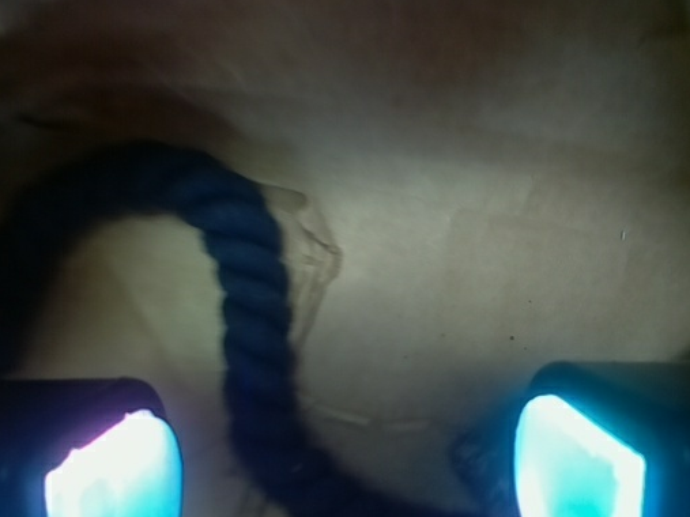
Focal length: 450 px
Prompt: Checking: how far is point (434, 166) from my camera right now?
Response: In this image, the depth of point (434, 166) is roughly 118 millimetres.

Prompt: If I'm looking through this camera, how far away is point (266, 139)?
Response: Seen from the camera, point (266, 139) lies at a depth of 119 millimetres.

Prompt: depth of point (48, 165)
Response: Along the camera's viewing axis, point (48, 165) is 115 millimetres out.

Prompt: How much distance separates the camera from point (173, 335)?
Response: Point (173, 335) has a depth from the camera of 121 millimetres.

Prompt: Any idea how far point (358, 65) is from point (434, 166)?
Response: distance from point (358, 65) to point (434, 166) is roughly 32 millimetres

